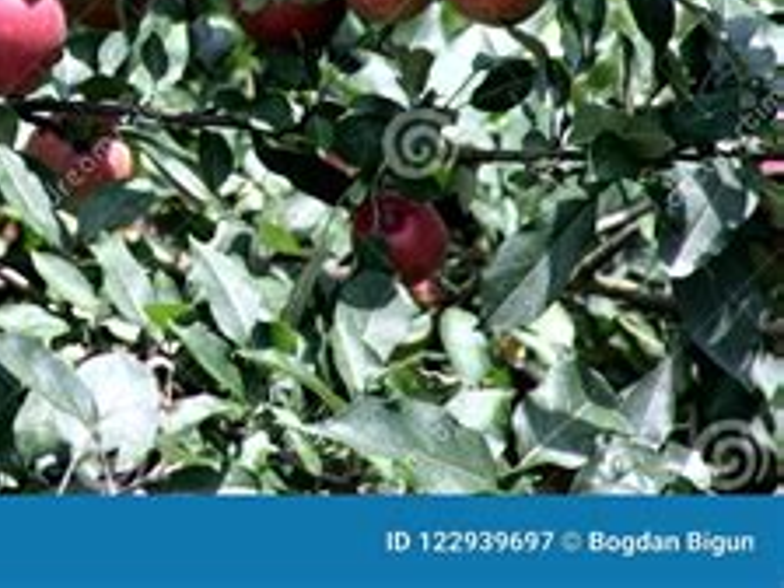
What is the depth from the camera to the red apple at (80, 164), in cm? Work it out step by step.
Opposite edges: (26, 151), (136, 162)
Real span across the view ≈ 6.1 cm
Span in pixels = √((136 - 26)² + (162 - 151)²) = 111 px
Focal length ≈ 10690 px
Depth = focal length · real span / span in pixels = 10690 · 6.1 / 111 = 587.5 cm
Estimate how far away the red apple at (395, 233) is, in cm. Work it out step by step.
Opposite edges: (365, 199), (438, 273)
Real span across the view ≈ 5.7 cm
Span in pixels = √((438 - 365)² + (273 - 199)²) = 104 px
Depth = focal length · real span / span in pixels = 10690 · 5.7 / 104 = 585.9 cm
